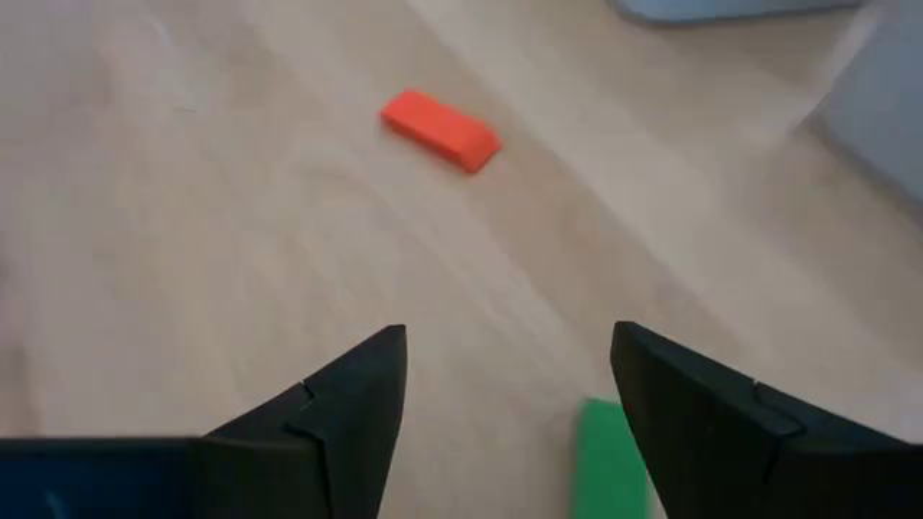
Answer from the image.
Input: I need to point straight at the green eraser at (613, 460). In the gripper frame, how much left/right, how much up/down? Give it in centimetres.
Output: Right 3.1 centimeters / down 4.1 centimeters.
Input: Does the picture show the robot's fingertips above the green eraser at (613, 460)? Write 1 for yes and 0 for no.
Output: 1.
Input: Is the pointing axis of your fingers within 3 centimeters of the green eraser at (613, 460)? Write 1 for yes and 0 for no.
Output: 0
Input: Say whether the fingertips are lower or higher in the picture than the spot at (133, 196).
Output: Lower.
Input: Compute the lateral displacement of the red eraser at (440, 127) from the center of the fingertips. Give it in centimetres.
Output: Left 2.0 centimeters.
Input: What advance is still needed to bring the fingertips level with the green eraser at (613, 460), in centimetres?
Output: 0.6 centimeters.
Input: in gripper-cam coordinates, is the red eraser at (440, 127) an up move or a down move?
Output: Up.
